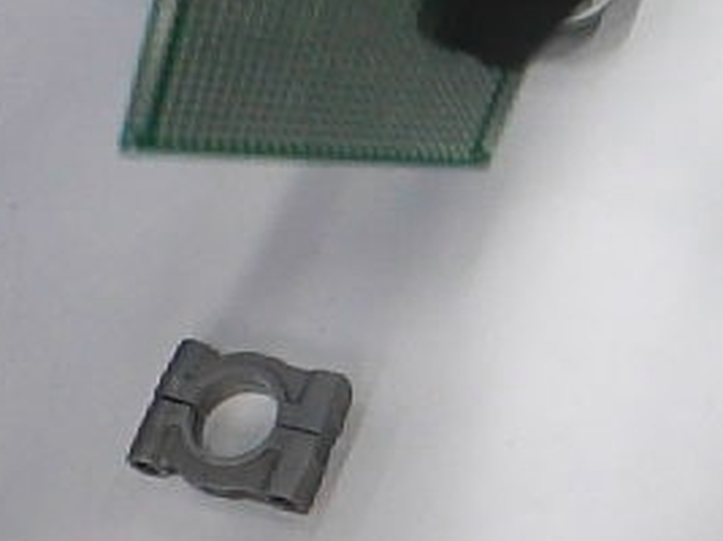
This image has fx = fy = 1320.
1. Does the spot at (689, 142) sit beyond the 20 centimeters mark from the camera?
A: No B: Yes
B: Yes
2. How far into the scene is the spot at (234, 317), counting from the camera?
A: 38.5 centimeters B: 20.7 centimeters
A: 38.5 centimeters
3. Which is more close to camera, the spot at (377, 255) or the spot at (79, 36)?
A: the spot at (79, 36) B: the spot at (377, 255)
B: the spot at (377, 255)
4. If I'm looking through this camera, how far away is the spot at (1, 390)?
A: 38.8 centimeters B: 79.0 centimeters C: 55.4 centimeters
A: 38.8 centimeters
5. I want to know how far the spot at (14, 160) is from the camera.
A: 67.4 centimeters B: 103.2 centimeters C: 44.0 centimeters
C: 44.0 centimeters
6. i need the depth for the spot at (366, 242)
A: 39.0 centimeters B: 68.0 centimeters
A: 39.0 centimeters
